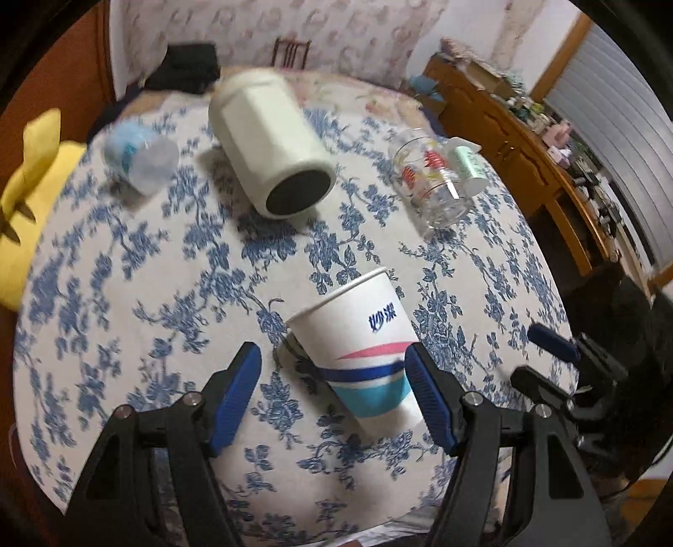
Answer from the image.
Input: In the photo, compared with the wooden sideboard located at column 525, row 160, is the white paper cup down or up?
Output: down
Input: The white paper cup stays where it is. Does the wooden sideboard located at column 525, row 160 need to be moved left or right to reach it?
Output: left
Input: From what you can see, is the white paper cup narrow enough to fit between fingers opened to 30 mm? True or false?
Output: false
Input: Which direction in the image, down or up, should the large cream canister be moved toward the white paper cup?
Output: down
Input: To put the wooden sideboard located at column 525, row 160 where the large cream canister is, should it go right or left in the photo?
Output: left
